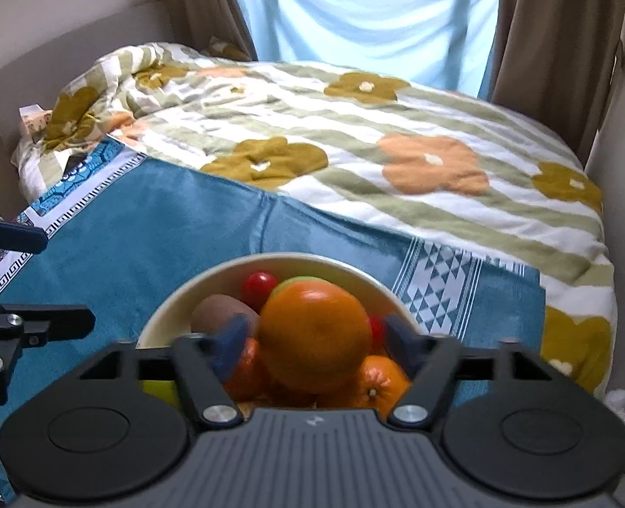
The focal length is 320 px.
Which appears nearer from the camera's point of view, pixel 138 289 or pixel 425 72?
pixel 138 289

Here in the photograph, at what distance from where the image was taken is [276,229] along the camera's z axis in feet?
1.034

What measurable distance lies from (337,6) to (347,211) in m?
1.193

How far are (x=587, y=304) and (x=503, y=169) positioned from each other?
42.0 centimetres

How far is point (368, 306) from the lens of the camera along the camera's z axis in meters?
0.231

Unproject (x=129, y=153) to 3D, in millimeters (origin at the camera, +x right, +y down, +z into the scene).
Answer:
(-289, -156, 437)

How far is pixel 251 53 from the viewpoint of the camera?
1.495 meters

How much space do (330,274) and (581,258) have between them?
55.7 cm

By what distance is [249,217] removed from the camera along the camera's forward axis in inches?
12.91

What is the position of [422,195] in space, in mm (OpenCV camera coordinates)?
(232, -122, 650)

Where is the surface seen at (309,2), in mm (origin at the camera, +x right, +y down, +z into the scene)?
(-17, -1194, 1207)

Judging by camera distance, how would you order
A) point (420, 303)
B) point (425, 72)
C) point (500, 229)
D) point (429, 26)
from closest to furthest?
point (420, 303), point (500, 229), point (429, 26), point (425, 72)

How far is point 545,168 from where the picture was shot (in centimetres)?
70.1

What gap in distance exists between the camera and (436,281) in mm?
267

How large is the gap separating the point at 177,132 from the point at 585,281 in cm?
110.8

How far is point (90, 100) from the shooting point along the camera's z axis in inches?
33.90

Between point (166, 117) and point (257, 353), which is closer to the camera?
point (257, 353)

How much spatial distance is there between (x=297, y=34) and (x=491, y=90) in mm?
966

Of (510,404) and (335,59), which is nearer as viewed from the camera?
(510,404)

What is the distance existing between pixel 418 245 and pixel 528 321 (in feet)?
0.408

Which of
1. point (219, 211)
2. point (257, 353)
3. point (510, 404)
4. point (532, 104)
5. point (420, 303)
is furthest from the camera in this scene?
point (532, 104)

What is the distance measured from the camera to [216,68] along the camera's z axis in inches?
45.23

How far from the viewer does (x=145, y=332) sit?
0.204 metres
